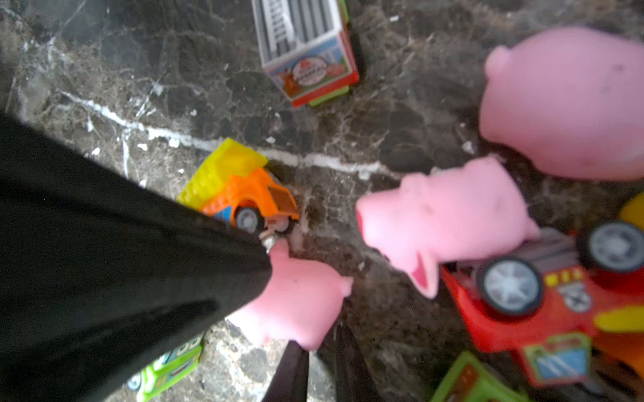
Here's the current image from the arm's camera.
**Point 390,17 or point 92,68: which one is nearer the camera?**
point 390,17

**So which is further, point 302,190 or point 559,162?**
point 302,190

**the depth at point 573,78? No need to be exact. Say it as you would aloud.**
fifty-five millimetres

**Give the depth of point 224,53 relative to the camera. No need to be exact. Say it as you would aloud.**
one hundred twenty-three millimetres

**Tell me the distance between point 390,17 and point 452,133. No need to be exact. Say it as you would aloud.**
fifty-three millimetres

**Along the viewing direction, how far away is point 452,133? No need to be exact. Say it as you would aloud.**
eighty-six millimetres

